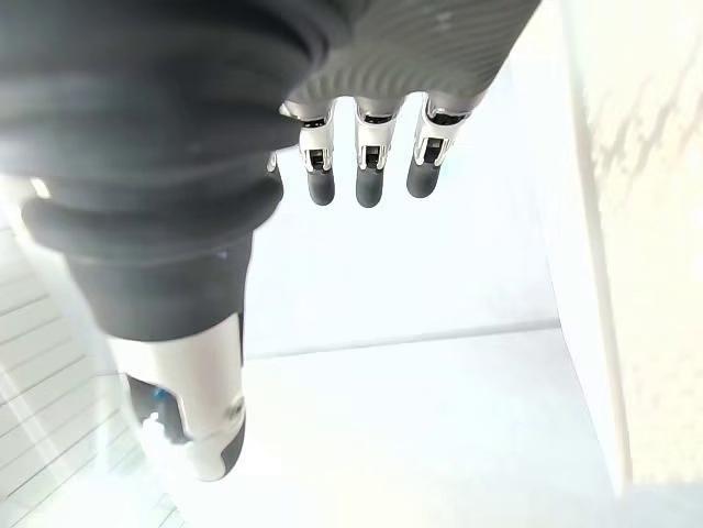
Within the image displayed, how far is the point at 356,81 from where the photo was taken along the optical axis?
8.4 cm

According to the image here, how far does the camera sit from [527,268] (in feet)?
2.157

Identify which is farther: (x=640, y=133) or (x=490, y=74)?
(x=640, y=133)

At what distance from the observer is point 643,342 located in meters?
0.202

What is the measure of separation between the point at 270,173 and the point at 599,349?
253 millimetres

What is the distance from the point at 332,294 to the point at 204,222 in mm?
810

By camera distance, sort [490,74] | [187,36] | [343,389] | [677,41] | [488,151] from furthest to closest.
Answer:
[343,389], [488,151], [677,41], [490,74], [187,36]

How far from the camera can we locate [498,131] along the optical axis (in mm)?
588

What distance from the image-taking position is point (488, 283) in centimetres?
69.7

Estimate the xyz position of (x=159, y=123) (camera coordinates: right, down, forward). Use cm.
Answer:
(-2.0, -1.8, 4.0)

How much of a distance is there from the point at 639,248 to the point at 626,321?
51 millimetres

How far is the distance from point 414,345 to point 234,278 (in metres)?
0.821

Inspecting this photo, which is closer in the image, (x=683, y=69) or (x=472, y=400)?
(x=683, y=69)

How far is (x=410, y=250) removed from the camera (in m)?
0.732

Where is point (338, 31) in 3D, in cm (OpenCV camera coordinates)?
(0.1, -4.4, 6.1)

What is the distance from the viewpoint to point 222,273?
0.056 metres

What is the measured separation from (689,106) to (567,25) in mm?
70

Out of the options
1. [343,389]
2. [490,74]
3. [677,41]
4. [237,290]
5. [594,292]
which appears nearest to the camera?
[237,290]

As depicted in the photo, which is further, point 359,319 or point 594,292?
point 359,319

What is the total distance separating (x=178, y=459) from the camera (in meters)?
0.074

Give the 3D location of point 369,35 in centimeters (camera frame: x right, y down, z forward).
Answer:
(0.7, -4.6, 6.6)

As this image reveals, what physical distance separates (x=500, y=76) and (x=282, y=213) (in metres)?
0.490

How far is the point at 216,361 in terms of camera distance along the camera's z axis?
6.7 centimetres
